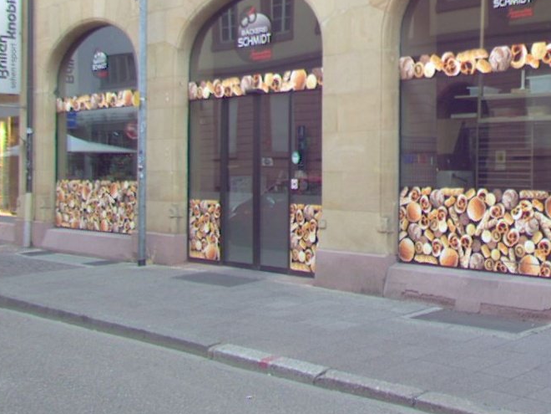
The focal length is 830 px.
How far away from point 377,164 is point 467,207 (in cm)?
122

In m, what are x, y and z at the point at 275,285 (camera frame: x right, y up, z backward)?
(0.03, -0.91, -10.17)

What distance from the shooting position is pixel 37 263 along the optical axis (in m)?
13.7

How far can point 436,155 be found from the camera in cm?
942

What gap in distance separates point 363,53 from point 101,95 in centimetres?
623

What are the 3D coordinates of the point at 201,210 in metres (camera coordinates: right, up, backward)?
(-1.00, -0.03, -12.04)

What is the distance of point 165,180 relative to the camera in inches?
484

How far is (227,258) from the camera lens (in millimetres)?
11760

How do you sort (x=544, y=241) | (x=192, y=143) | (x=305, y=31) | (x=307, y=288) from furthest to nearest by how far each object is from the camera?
(x=305, y=31), (x=192, y=143), (x=307, y=288), (x=544, y=241)

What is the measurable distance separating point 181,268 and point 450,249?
15.4 ft

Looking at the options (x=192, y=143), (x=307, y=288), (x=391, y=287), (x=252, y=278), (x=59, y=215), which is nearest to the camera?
(x=391, y=287)

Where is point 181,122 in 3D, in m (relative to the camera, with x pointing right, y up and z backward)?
(-1.29, 1.17, -12.13)

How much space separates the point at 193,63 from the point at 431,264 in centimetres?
525

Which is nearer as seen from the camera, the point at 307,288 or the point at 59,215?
the point at 307,288

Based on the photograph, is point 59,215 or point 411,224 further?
point 59,215

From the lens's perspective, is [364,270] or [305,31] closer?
[364,270]

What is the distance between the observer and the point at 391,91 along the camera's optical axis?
8.95 meters

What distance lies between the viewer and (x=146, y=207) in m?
12.6

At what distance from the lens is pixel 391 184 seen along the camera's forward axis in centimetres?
897

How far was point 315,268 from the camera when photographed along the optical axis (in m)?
10.2

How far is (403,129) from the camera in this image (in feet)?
29.5

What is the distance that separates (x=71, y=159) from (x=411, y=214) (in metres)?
8.51

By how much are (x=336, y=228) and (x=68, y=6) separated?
289 inches
